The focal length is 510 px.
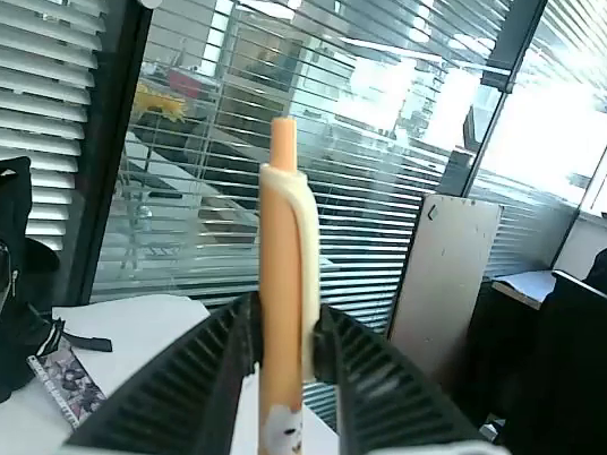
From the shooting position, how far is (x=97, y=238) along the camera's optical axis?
669 millimetres

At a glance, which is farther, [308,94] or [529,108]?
[529,108]

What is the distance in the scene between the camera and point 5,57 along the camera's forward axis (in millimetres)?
540

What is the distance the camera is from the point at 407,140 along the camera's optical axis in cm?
103.2

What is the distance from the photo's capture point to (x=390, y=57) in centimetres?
90.9

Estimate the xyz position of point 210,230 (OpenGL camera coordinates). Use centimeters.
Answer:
(-14.9, -0.5, -81.4)

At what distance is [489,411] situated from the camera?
1.676m

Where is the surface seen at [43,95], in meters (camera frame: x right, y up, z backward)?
(-0.291, 0.148, -0.578)

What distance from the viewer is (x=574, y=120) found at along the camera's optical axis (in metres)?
1.458

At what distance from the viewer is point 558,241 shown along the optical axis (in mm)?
1714

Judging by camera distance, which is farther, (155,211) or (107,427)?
(155,211)

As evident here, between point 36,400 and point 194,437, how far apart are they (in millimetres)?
506

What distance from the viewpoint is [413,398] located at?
3.71 inches

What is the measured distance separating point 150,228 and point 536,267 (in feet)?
4.437

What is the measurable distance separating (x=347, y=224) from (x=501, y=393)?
39.38 inches

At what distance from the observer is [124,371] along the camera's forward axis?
588 millimetres

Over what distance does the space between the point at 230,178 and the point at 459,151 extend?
59.7 cm

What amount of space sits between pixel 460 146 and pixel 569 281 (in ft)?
1.620

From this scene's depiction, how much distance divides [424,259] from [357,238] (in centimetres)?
18.5

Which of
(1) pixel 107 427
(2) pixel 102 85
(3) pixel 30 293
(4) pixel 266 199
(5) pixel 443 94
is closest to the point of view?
(1) pixel 107 427

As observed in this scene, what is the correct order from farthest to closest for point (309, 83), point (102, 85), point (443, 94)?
point (443, 94) → point (309, 83) → point (102, 85)

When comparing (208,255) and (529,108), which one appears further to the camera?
(529,108)

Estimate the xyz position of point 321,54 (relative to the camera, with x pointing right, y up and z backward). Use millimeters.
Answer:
(28, 273, -809)
